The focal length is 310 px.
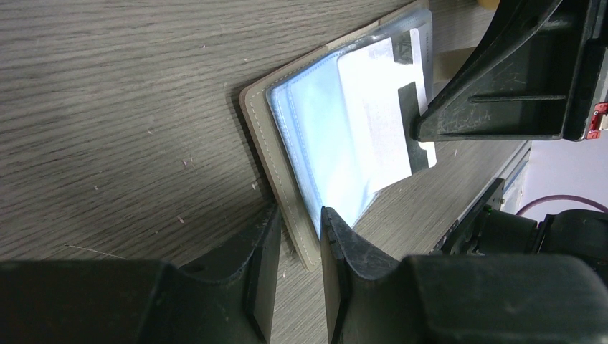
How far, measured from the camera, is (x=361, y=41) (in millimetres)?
162

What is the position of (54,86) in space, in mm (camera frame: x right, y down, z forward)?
(-68, -24, 83)

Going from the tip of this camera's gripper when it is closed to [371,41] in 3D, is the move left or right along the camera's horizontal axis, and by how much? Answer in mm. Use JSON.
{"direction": "right", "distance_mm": 39}

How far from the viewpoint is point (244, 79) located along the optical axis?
4.88 inches

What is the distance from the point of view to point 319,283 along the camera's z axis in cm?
19.6

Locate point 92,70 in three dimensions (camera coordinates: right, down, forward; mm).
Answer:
(-61, -30, 88)

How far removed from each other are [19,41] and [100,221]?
0.053 metres

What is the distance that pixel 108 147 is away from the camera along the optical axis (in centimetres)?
9.6

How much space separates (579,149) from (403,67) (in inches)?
23.16

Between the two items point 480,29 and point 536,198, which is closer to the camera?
point 480,29

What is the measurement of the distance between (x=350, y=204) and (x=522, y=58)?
0.126 meters

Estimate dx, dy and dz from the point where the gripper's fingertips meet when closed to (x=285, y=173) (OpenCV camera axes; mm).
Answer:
(-6, -18, -6)

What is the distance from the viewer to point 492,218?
0.396m

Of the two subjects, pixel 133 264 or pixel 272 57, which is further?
pixel 272 57

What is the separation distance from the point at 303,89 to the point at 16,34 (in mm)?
96

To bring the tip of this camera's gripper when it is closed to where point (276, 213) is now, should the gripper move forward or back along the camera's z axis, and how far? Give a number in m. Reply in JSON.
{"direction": "back", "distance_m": 0.020}

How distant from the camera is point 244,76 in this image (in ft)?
0.405

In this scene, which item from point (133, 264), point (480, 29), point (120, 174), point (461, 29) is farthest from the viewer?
point (480, 29)

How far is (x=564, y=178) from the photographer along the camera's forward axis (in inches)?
23.33

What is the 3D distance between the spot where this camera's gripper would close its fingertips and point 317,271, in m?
0.060

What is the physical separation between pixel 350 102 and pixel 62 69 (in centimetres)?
12.1

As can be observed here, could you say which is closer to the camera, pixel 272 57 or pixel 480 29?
pixel 272 57

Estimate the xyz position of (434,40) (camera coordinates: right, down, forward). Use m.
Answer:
(0.097, -0.099, 0.229)

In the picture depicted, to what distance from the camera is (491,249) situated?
1.270ft

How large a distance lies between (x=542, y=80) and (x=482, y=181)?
27.2 centimetres

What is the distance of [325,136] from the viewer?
0.506 feet

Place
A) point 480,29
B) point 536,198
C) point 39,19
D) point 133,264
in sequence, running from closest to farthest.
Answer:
point 133,264, point 39,19, point 480,29, point 536,198
